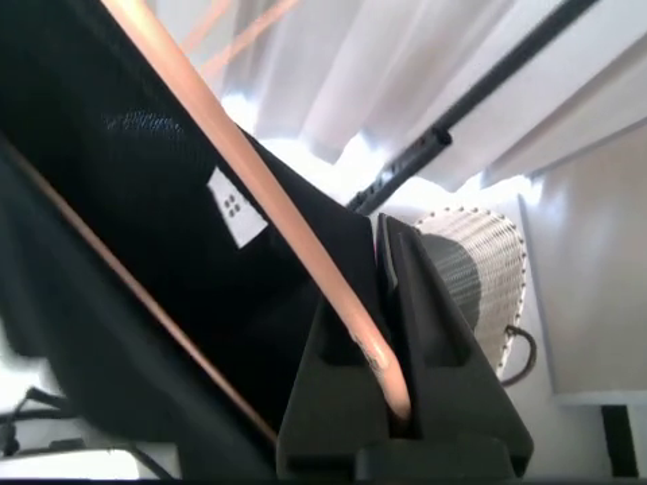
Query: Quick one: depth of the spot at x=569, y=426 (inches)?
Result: 52.6 in
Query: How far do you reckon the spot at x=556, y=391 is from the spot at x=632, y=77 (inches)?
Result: 36.4 in
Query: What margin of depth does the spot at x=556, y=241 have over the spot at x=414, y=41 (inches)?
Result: 20.3 in
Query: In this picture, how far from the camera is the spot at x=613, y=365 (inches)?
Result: 47.2 in
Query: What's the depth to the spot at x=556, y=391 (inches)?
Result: 52.9 in
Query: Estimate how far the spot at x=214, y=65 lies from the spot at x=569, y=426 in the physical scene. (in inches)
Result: 57.0 in
